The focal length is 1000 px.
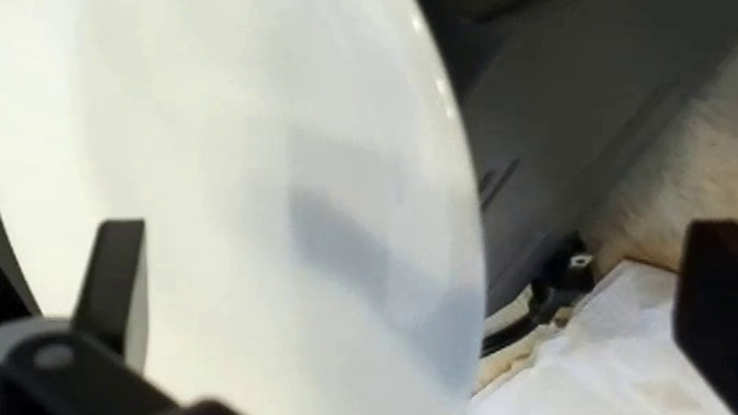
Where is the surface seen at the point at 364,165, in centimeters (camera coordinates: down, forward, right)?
(-0.7, 17.5, -0.1)

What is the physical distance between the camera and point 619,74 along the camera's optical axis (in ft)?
0.827

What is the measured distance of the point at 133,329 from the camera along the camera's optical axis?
13.3 cm

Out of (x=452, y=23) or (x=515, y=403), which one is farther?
(x=515, y=403)

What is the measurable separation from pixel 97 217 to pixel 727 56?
22.1 centimetres

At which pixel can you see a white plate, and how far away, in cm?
(222, 44), 19.1 cm

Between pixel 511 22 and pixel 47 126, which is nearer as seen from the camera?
pixel 511 22

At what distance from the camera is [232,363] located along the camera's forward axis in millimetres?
228

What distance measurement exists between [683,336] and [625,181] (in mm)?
232

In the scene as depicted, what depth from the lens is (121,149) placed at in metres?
0.234

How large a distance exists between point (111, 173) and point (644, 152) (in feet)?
0.723

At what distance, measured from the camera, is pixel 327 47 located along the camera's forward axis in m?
0.171

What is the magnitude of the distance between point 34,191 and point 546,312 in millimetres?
223

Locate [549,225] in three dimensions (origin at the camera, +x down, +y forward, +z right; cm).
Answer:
(0.5, 34.0, 5.8)

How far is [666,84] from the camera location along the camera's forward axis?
301 millimetres

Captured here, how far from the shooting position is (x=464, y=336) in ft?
0.556

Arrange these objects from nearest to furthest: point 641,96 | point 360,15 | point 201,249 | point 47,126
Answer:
point 360,15 < point 201,249 < point 47,126 < point 641,96

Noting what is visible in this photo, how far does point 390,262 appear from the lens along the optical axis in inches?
7.02
